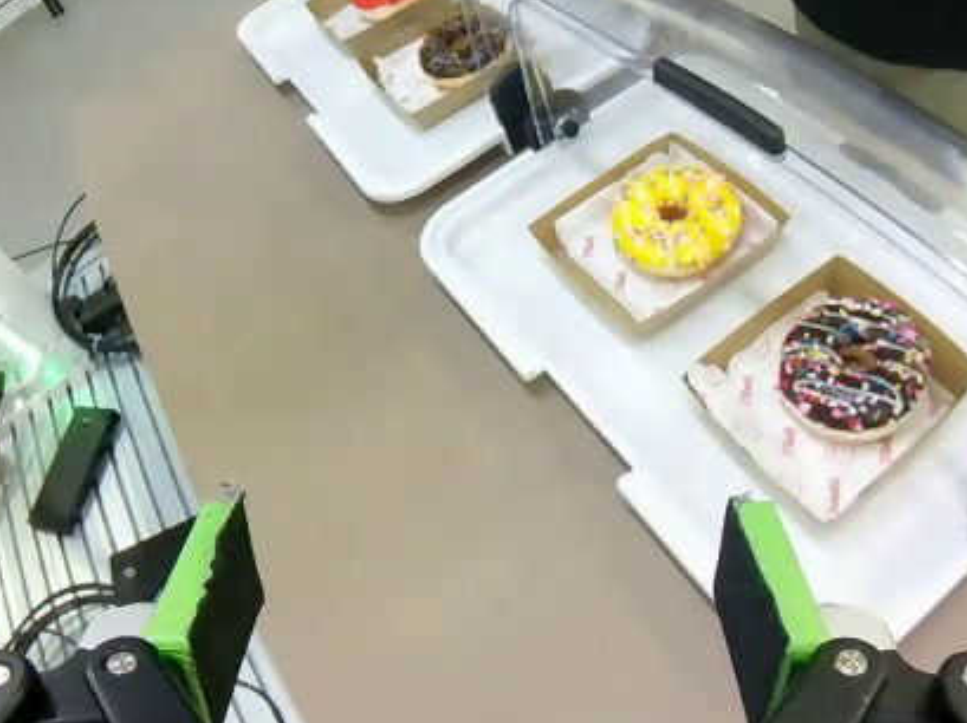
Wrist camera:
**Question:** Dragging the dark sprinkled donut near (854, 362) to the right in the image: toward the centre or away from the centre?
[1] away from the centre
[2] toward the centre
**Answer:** 1

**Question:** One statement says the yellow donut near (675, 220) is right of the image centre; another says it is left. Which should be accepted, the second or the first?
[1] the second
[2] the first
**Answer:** 2

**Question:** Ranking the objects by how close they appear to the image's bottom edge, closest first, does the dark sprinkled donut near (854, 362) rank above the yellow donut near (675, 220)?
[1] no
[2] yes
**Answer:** 2

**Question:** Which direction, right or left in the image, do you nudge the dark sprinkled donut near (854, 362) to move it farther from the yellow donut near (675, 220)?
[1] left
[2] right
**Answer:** 2

